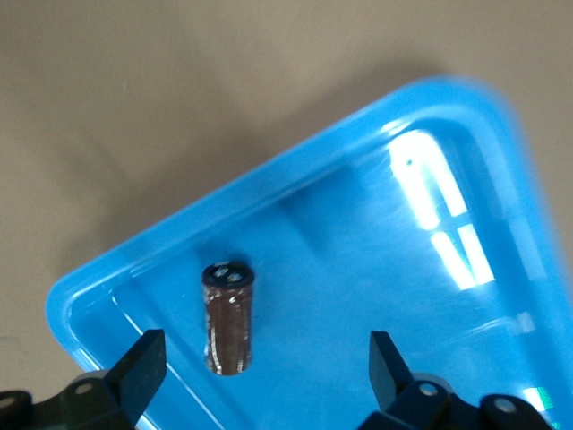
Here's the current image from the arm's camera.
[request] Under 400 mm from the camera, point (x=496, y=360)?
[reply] Yes.
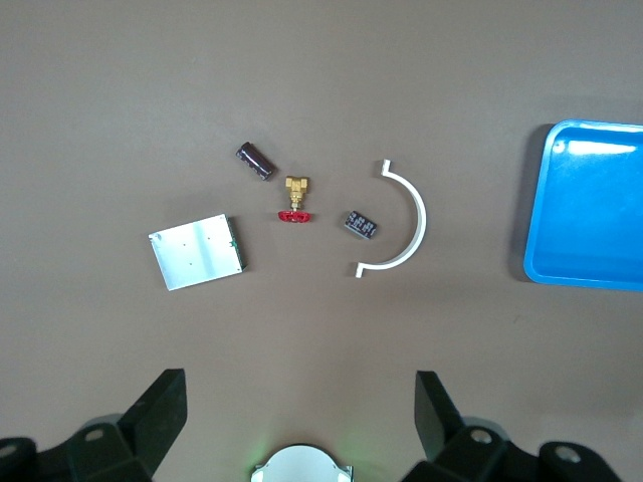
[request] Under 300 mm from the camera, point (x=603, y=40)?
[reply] No.
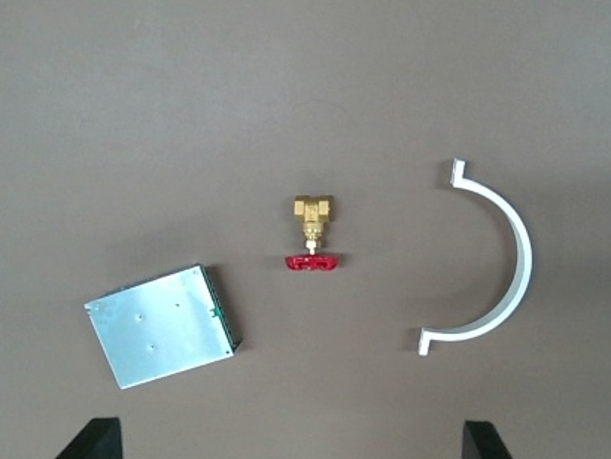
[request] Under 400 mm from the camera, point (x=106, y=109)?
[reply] No.
